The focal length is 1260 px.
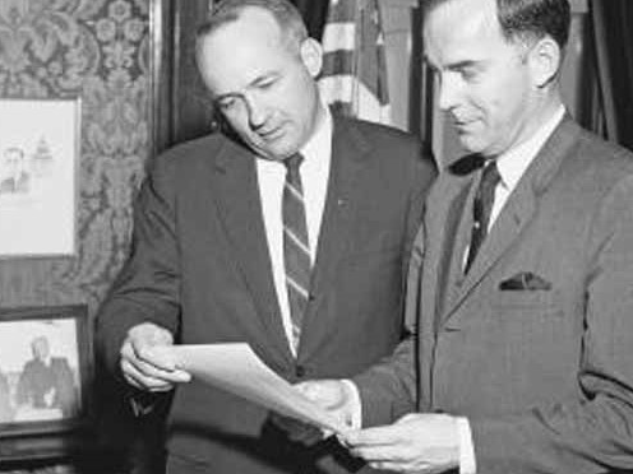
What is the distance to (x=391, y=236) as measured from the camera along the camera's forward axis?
2685mm

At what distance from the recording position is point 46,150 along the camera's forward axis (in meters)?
3.85

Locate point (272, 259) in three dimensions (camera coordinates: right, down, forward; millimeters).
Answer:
(-92, 47, 2635)

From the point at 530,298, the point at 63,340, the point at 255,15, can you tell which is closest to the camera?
the point at 530,298

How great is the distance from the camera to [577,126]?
209 cm

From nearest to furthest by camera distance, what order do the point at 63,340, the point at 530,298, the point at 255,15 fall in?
1. the point at 530,298
2. the point at 255,15
3. the point at 63,340

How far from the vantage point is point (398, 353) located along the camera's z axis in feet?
7.89

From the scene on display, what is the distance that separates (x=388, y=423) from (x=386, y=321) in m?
0.43

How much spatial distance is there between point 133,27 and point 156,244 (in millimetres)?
1382

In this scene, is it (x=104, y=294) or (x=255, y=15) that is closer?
(x=255, y=15)

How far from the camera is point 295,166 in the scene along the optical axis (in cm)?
269

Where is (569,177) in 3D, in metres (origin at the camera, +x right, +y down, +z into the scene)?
(0.40, -0.09, 1.97)

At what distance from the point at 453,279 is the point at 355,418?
33 centimetres

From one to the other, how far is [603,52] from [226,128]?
168cm

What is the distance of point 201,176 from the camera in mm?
2707

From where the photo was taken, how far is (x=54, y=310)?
3.76 metres

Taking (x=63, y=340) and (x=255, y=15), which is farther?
(x=63, y=340)

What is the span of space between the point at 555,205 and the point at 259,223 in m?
0.84

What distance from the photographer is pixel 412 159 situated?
277 cm

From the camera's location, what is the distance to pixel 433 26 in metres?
2.04

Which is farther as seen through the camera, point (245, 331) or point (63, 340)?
point (63, 340)

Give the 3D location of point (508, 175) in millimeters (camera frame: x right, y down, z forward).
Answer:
(318, -102, 2078)

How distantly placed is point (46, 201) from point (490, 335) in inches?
86.8
